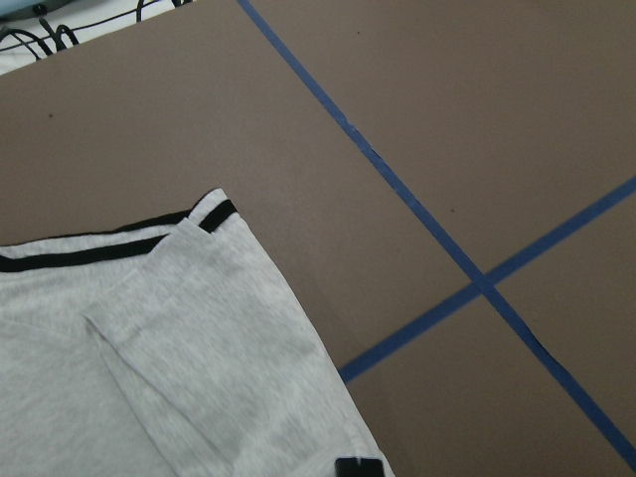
The distance from the camera to the surface at x=260, y=269 is 30.4 cm.
Along the camera's viewing axis, the surface at x=237, y=157 is 37.7 cm out.
The estimated distance from the surface at x=185, y=47 to the surface at x=490, y=133 is 29.8 cm.
The surface at x=473, y=123 sits 39.2 cm from the camera.
In camera coordinates, the surface at x=68, y=404 has a depth of 28.2 cm.
